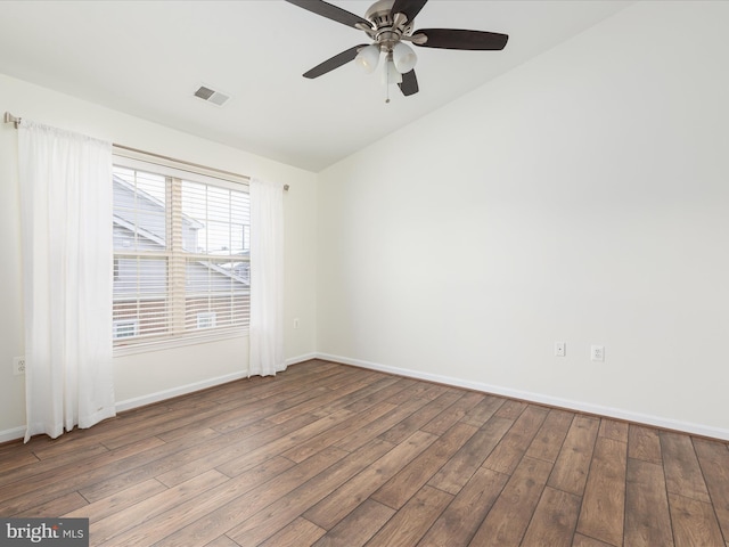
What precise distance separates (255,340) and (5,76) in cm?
291

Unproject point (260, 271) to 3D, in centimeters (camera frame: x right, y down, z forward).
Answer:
(-118, -2, 404)

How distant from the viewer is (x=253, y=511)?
1.79m

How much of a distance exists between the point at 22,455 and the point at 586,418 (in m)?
4.11

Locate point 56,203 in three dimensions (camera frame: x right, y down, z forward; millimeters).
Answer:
(-2264, -515, 2613)

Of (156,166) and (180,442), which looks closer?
(180,442)

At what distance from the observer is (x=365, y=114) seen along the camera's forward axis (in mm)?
3738

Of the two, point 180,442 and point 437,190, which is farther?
point 437,190

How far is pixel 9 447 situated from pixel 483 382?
12.4 ft

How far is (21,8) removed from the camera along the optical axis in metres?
2.02

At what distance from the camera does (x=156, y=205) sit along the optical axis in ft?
10.8

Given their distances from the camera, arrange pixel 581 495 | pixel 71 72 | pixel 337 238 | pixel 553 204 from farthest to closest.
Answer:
1. pixel 337 238
2. pixel 553 204
3. pixel 71 72
4. pixel 581 495

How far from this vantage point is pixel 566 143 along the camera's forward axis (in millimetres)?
3154

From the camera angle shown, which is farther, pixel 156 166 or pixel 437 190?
pixel 437 190

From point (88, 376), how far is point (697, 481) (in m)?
4.12

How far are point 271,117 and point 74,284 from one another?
221cm

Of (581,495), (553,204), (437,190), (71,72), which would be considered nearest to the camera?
(581,495)

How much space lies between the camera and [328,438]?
2578 millimetres

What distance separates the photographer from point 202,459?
2283mm

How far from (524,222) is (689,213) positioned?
1.16 metres

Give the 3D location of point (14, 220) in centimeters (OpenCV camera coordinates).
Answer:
(-247, -37, 251)

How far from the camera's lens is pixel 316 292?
4973 mm

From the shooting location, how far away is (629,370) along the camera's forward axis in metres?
2.89
